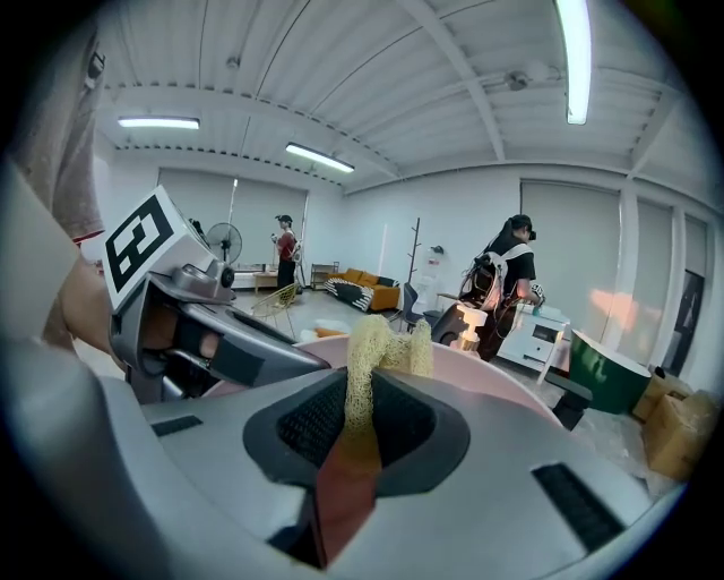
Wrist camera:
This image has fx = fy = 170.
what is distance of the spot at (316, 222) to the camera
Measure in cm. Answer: around 415.4 centimetres
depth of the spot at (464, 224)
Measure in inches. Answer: around 92.0 inches
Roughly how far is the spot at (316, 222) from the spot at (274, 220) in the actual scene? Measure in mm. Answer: around 1037 millimetres
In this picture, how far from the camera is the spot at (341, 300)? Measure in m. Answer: around 3.696 metres
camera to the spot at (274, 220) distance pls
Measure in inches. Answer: around 142.8 inches
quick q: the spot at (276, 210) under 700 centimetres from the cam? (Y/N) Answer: Y
